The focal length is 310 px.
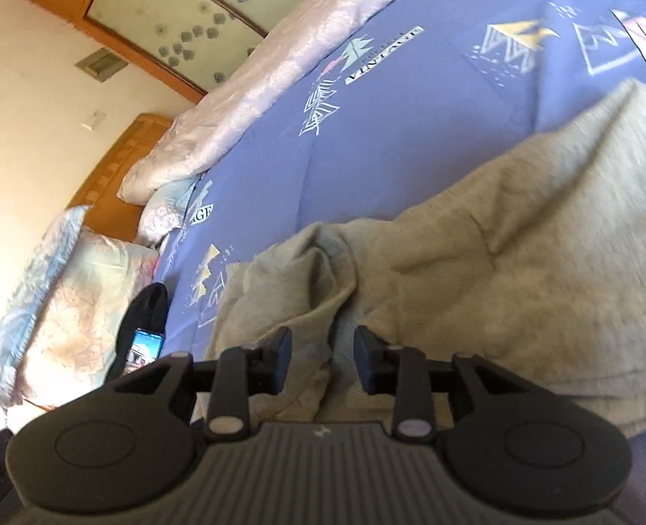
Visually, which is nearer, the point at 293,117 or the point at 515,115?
the point at 515,115

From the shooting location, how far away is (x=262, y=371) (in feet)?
0.296

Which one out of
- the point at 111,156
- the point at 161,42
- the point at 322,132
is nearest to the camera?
the point at 322,132

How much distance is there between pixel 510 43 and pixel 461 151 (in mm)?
168

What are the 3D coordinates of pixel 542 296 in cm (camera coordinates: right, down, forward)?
(10.3, 1.6, 12.3)

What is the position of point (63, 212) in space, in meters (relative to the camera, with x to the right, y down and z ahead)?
(-0.832, -0.157, 0.766)

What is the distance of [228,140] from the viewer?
0.924 m

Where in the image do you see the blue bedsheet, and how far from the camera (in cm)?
(370,163), 32.1 cm

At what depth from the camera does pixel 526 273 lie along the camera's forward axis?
13.2 centimetres

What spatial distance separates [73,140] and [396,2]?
1674 mm

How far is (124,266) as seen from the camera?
86.1cm

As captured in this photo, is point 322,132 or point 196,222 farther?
point 196,222

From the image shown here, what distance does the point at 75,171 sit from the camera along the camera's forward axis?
1.217m

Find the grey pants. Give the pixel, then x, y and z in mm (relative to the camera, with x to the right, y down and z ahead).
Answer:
(519, 262), at (96, 0, 136)

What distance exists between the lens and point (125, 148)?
55.50 inches

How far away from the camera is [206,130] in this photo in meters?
1.133

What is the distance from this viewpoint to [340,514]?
3.7 centimetres

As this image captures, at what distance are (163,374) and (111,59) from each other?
8.526 feet

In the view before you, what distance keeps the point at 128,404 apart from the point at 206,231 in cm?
65.8
